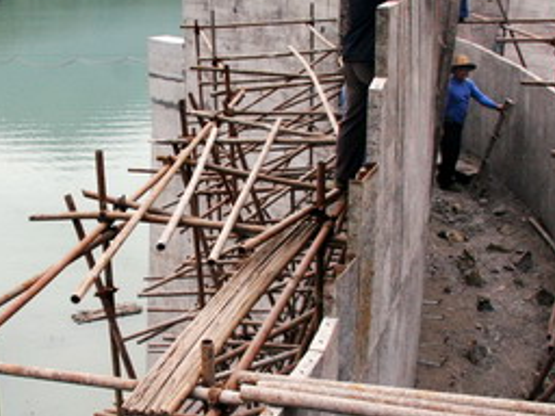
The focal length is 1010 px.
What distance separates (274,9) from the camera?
54.0ft

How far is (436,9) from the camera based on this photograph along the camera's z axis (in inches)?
359

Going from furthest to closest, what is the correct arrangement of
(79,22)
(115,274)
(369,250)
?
(79,22) → (115,274) → (369,250)

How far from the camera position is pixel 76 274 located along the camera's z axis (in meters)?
20.4

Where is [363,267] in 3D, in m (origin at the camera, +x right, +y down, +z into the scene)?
(0.52, 0.37, 6.41)

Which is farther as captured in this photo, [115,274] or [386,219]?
[115,274]

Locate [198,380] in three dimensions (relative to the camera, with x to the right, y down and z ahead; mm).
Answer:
(-417, 909, 5323)

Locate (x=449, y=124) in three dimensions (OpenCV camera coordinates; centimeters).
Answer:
(227, -111, 1393)

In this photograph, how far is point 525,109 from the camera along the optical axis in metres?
14.4

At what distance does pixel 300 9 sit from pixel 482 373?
756cm

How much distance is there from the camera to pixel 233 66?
17.4 m

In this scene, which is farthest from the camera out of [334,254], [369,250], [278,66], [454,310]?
[278,66]

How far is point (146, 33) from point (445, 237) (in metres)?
40.5

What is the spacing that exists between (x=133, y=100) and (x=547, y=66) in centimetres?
2051

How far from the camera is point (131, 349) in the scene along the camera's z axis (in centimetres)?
1843

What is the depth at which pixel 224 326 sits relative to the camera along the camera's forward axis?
5984mm

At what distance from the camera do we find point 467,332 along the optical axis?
10.7 meters

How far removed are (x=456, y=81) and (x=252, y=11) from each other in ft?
14.9

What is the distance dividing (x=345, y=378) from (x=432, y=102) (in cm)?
407

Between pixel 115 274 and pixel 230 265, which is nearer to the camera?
pixel 230 265

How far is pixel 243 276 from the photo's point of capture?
21.9 ft

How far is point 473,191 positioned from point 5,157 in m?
18.7
